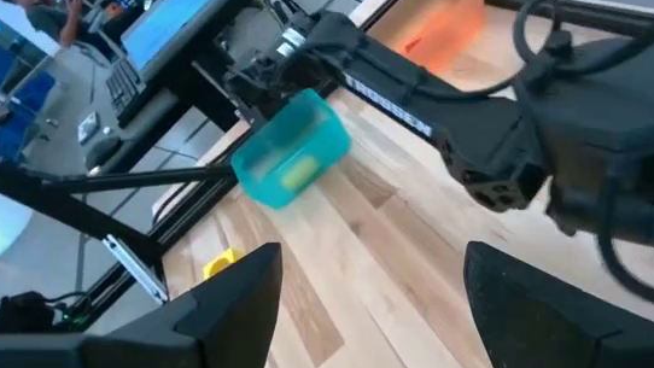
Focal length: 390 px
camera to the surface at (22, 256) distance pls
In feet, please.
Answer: 11.8 ft.
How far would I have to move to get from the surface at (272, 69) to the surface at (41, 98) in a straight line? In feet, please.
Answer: 18.9 ft.
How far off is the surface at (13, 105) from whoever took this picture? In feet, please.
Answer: 15.4 ft.
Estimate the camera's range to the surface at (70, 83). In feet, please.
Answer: 17.5 ft.
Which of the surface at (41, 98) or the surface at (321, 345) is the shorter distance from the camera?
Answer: The surface at (321, 345).
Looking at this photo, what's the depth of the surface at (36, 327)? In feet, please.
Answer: 2.4 ft.
